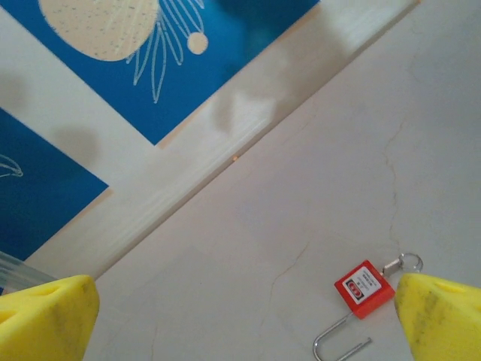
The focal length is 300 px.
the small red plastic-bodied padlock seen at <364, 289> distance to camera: 29.3cm
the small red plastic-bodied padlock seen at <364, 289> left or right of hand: right
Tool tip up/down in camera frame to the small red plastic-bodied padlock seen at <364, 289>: down
